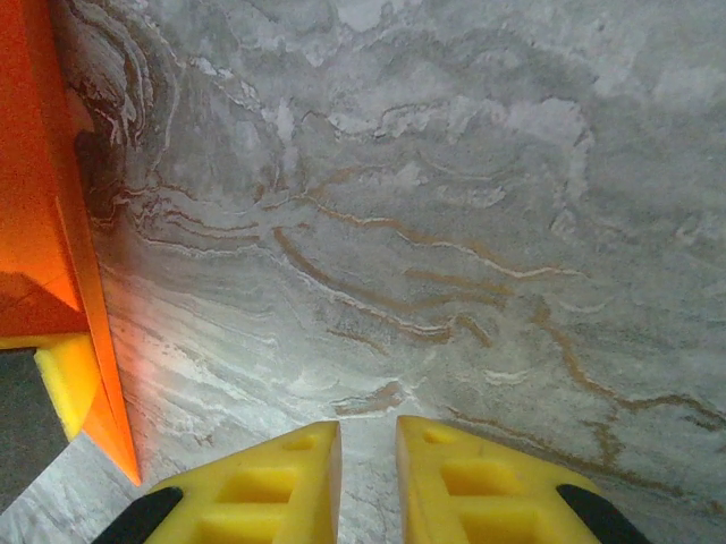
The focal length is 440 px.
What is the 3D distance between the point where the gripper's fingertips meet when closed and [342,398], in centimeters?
2.3

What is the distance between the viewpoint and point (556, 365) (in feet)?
0.270

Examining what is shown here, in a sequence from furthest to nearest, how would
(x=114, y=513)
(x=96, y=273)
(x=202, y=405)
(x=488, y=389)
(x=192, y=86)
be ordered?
(x=114, y=513), (x=96, y=273), (x=202, y=405), (x=192, y=86), (x=488, y=389)

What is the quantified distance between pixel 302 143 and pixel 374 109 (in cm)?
2.1

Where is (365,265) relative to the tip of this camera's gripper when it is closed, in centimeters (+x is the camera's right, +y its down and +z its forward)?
(-0.1, -3.7, 0.9)

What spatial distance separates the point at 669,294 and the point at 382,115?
0.202 feet

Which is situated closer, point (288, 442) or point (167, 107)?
point (288, 442)

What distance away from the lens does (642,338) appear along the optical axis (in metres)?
0.073

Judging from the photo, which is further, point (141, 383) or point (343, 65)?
point (141, 383)

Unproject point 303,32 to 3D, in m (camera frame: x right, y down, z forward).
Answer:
(-0.014, -0.054, 0.098)

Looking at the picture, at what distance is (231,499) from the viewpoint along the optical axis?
68mm

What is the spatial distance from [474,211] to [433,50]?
3.1 centimetres

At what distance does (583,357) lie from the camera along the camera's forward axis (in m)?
0.079

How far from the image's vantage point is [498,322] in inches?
3.42

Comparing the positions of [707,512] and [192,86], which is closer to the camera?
[707,512]

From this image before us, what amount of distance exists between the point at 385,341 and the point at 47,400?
0.116 metres

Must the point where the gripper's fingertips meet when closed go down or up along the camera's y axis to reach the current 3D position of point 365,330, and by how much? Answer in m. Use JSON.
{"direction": "up", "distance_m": 0.022}

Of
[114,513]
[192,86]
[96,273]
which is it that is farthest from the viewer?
[114,513]

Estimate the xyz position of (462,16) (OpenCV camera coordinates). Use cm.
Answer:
(1.7, -4.6, 7.9)

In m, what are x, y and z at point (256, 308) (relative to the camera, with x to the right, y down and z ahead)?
(-0.031, 0.010, 0.127)

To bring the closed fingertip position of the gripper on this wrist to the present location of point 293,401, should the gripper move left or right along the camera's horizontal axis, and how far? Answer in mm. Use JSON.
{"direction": "left", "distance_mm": 21}

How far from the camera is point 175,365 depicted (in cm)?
15.9

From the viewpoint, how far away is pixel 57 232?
0.587ft

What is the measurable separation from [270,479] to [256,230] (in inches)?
2.66

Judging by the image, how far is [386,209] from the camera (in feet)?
0.315

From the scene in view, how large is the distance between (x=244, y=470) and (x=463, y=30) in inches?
3.33

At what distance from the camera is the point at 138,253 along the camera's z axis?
0.157 m
